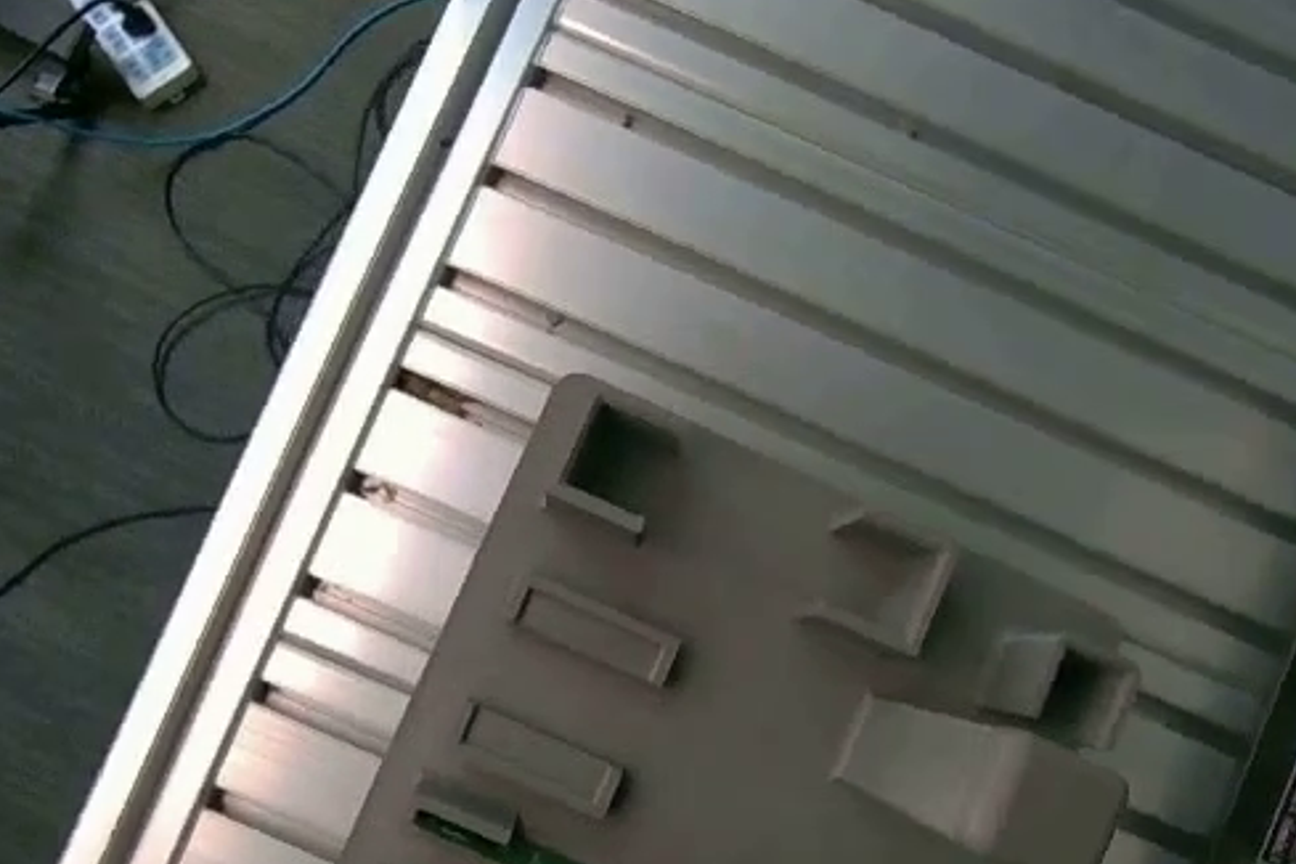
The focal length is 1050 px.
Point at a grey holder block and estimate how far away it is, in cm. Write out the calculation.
Position in the image: (1019, 799)
Edges: (954, 838), (1009, 727)
Size in pixels = √((1009 − 954)² + (838 − 727)²) = 124 px
Real size ≈ 2.8 cm
Depth = focal length × real size ÷ size in pixels = 1050 × 2.8 ÷ 124 = 23.7 cm
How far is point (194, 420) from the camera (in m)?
1.196
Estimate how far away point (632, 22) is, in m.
0.377
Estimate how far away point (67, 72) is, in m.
1.158
